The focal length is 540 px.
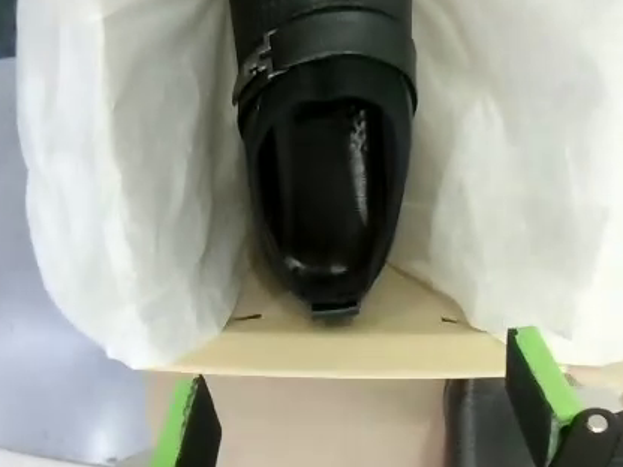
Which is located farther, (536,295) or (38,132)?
(536,295)

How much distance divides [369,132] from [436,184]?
2.33 inches

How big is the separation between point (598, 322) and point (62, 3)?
0.865 feet

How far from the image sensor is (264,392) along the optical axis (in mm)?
395

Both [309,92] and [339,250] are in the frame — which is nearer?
[309,92]

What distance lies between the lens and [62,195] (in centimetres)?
19.9

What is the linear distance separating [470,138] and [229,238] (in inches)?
5.05

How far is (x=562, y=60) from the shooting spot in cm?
19.7

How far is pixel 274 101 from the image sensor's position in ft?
0.700

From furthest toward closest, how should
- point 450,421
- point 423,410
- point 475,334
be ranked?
point 423,410 → point 450,421 → point 475,334

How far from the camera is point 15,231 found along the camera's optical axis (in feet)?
4.368

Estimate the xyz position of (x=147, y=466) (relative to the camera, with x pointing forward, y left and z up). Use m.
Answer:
(0.108, 0.035, -0.051)

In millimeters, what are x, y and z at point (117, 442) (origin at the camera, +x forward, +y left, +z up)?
(1666, 645, -711)

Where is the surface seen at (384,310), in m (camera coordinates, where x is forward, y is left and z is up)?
(0.277, -0.038, -0.040)

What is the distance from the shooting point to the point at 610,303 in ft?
0.748

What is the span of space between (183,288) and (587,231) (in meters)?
0.178

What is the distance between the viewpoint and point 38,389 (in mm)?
1581

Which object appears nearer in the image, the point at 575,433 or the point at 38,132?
the point at 575,433

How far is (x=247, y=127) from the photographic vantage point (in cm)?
22.5

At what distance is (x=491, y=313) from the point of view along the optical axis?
249 millimetres

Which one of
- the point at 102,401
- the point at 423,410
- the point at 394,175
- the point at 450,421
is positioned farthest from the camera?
the point at 102,401

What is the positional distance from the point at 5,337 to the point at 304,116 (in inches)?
64.10

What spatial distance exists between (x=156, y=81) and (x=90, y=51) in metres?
0.038
